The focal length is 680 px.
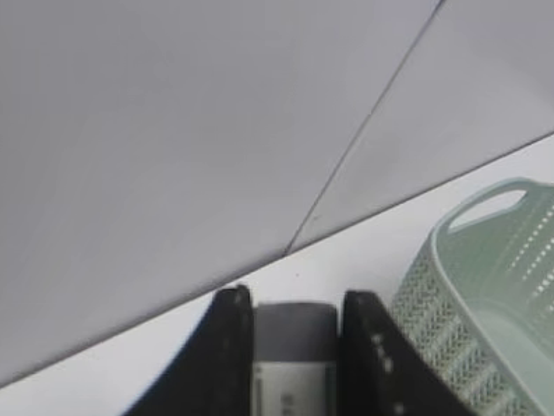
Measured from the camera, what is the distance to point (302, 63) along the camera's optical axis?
24.9 cm

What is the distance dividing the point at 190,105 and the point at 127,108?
0.083 ft

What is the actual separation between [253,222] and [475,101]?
0.166m

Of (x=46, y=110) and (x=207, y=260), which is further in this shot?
(x=207, y=260)

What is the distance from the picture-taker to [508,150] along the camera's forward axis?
21.69 inches

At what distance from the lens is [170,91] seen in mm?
213

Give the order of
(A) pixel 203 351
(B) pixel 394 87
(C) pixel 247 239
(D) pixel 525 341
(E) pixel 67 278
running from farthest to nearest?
1. (D) pixel 525 341
2. (C) pixel 247 239
3. (B) pixel 394 87
4. (E) pixel 67 278
5. (A) pixel 203 351

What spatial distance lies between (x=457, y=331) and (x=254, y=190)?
0.103 metres

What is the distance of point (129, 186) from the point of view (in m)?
0.238

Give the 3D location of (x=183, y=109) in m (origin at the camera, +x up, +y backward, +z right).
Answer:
(0.032, -0.224, -0.031)

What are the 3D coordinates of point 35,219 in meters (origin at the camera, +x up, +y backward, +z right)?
(-0.004, -0.218, -0.076)

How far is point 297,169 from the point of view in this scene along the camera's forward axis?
1.045 ft

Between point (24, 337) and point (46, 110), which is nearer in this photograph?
point (46, 110)

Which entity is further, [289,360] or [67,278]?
[67,278]

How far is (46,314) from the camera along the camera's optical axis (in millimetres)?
269

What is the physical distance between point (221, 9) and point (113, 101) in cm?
4.1

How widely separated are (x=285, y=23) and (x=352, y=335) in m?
0.145

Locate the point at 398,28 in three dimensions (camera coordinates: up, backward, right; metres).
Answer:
(0.073, -0.276, 0.050)

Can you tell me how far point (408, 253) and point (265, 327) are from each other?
1.082 feet

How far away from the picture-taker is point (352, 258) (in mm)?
407

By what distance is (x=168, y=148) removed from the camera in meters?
0.236

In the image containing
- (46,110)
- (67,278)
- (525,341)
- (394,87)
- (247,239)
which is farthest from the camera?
(525,341)

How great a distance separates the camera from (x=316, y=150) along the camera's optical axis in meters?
0.315
